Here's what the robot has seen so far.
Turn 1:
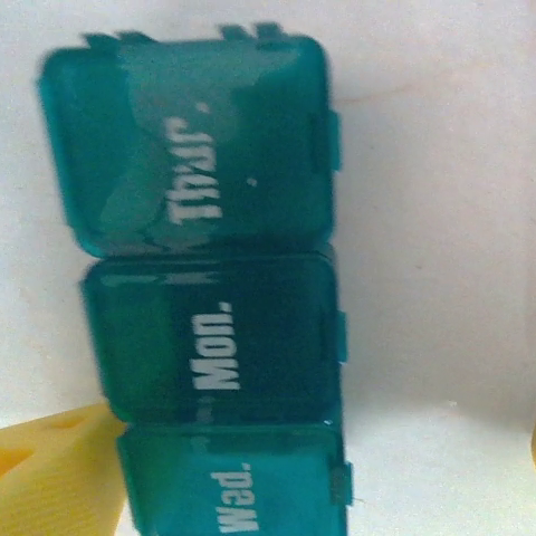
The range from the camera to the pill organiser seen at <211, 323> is 6.9 cm.
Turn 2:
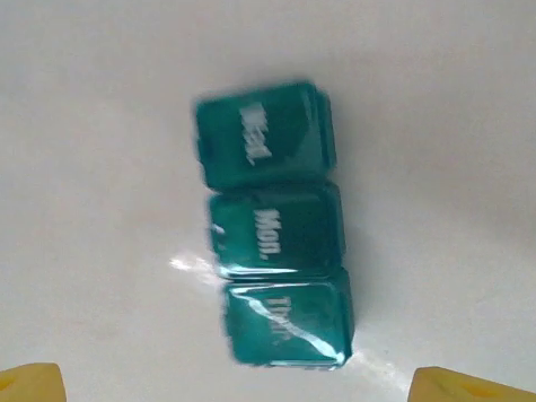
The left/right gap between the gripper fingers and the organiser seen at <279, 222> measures 1.3 cm to the right.
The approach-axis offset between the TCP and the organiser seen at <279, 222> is 5.0 cm.
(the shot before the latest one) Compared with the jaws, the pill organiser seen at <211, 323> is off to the left.
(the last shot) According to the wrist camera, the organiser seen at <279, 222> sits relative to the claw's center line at 1.4 cm up.
